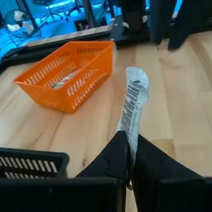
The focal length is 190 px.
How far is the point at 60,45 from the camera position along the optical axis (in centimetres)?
54.9

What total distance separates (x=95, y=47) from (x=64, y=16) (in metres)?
4.075

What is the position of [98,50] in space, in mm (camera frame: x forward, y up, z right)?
(374, 108, -14)

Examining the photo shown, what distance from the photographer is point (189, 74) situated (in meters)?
0.312

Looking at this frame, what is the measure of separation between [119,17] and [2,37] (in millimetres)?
3991

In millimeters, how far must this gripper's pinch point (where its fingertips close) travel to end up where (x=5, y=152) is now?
146

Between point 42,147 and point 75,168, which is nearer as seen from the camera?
point 75,168

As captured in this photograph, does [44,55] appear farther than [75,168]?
Yes

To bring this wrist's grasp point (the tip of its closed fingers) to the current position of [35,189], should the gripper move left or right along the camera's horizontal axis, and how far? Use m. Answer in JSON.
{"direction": "left", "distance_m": 0.026}

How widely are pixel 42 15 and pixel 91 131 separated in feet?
14.380

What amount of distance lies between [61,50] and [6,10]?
431.7 cm

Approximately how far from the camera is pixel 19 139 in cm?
29.0

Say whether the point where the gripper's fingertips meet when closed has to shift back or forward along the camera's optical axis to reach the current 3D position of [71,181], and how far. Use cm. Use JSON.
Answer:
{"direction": "back", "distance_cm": 7.4}

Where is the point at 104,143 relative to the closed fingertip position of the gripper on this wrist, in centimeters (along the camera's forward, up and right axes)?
(13.4, -2.8, -1.4)

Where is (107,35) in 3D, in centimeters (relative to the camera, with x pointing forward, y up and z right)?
(52.0, 19.3, 0.4)

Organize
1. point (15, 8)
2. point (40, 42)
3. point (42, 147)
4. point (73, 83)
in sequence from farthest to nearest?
point (15, 8) > point (40, 42) > point (73, 83) > point (42, 147)

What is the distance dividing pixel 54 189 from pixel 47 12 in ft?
15.070

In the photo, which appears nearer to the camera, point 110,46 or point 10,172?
point 10,172

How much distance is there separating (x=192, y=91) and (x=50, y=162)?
22.0 centimetres

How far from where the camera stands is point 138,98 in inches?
3.38

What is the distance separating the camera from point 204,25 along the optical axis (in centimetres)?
41.8

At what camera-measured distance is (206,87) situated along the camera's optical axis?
276 millimetres

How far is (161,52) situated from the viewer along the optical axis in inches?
15.53

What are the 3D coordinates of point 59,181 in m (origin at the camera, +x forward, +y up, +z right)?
(0.035, -0.014, -0.009)

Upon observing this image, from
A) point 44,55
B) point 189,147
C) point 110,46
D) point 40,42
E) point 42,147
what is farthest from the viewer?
point 40,42

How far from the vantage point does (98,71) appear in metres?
0.333

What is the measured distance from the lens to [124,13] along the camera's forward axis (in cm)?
43.3
